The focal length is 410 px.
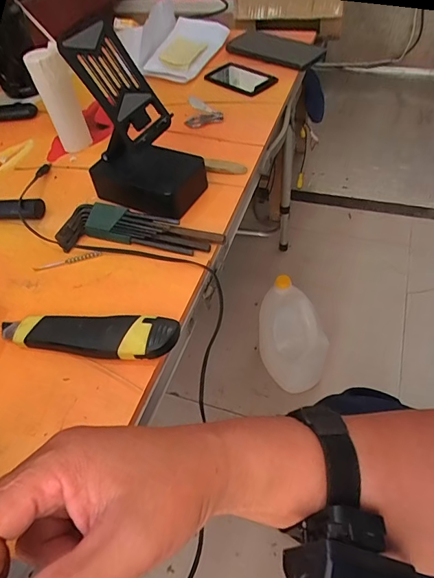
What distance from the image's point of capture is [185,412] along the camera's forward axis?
88.9 cm

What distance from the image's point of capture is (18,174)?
1.783ft

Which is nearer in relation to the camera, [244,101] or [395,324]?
[244,101]

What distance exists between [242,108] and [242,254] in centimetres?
64.8

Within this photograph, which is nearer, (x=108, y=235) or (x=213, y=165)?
(x=108, y=235)

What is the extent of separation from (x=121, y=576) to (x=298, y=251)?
1.040 metres

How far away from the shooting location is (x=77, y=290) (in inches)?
15.91

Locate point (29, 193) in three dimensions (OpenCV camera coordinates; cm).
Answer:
(-23.5, -11.9, 51.2)

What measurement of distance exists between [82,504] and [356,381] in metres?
0.821

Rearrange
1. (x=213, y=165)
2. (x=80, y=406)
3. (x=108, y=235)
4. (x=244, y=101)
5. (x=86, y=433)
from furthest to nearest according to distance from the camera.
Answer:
1. (x=244, y=101)
2. (x=213, y=165)
3. (x=108, y=235)
4. (x=80, y=406)
5. (x=86, y=433)

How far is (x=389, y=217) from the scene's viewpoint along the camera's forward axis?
1.170 metres

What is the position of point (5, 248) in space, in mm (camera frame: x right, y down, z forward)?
(-233, -44, 449)

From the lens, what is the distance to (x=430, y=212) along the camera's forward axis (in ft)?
3.770

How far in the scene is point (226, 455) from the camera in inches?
8.40

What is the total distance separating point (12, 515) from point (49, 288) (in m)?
0.262

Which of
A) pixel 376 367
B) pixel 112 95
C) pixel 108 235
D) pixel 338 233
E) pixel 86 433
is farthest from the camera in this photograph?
pixel 338 233

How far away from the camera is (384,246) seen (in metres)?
1.082

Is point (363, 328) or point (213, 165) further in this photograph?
point (363, 328)

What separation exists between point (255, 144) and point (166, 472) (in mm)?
447

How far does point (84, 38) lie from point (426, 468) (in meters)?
0.433

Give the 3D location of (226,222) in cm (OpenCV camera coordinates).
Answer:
(1.1, -7.4, 45.1)

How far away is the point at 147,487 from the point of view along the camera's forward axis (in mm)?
184

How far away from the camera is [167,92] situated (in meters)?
0.637
